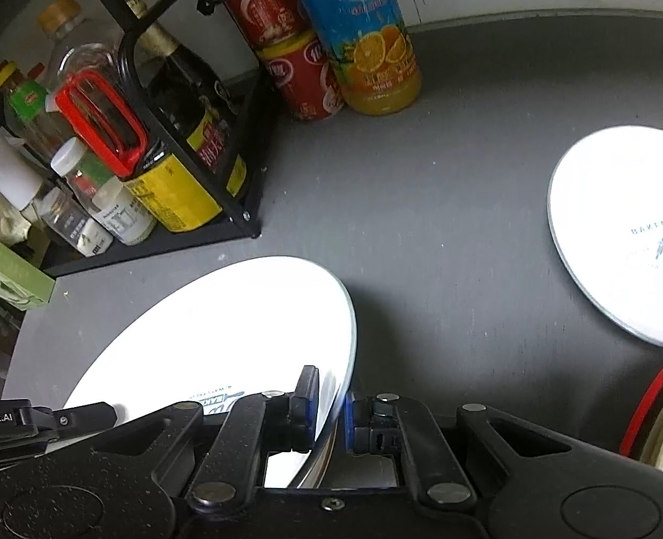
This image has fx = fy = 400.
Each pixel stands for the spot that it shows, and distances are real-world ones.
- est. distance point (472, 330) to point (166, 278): 27 centimeters
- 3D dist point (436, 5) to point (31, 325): 62 centimeters
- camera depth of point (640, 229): 21 centimeters
